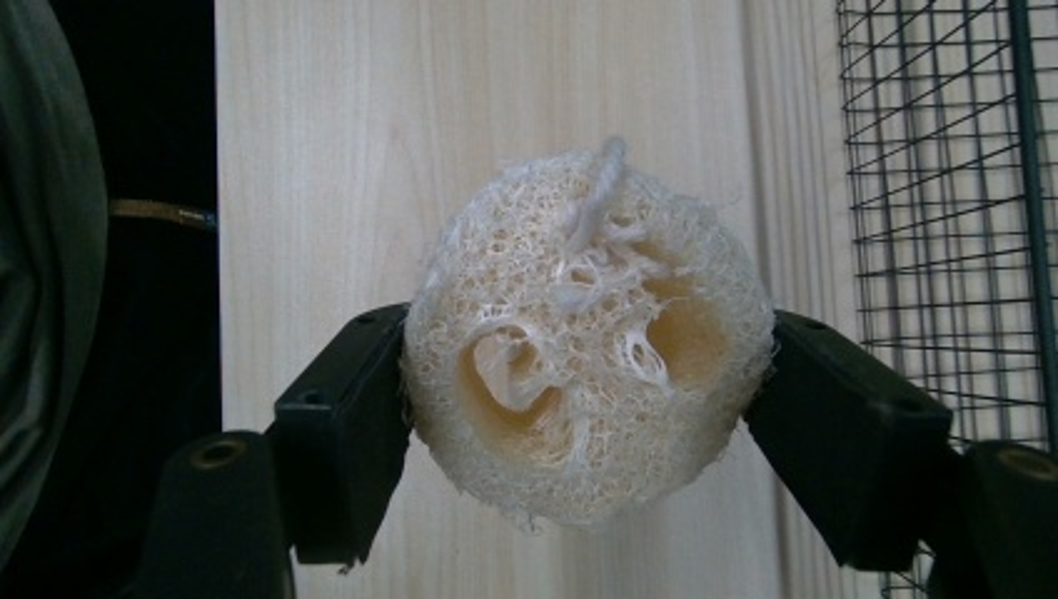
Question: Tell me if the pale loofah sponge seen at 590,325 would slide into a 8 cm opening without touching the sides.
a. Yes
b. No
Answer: a. Yes

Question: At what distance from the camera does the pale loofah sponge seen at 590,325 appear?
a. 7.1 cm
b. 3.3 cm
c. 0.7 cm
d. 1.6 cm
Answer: a. 7.1 cm

